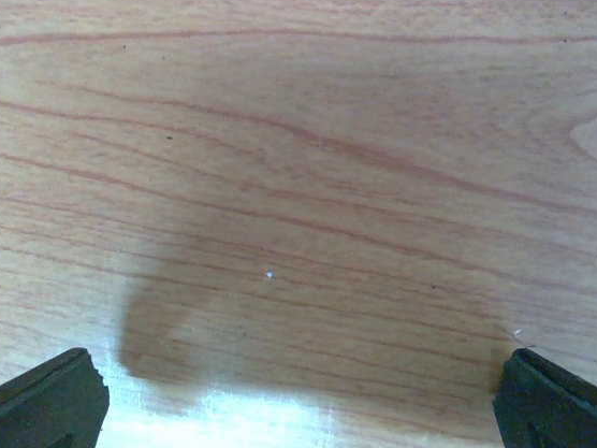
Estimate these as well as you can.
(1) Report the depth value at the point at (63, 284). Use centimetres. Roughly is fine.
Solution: roughly 10 cm
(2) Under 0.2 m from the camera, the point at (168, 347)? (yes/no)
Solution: yes
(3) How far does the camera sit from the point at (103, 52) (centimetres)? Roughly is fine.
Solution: roughly 10 cm
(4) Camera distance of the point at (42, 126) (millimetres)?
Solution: roughly 100 mm
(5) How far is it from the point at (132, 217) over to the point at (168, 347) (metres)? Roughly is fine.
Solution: roughly 0.03 m
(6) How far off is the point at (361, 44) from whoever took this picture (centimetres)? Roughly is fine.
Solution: roughly 9 cm
